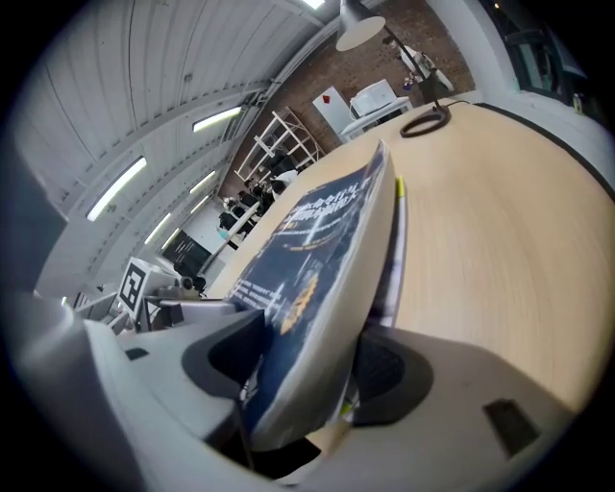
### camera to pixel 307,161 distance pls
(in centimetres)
374.5

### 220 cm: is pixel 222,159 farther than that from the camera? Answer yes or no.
yes

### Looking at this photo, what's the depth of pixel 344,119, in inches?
88.0

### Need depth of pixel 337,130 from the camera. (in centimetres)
246.1

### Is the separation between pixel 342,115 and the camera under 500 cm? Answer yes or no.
yes

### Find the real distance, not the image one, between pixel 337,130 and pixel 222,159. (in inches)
193.1

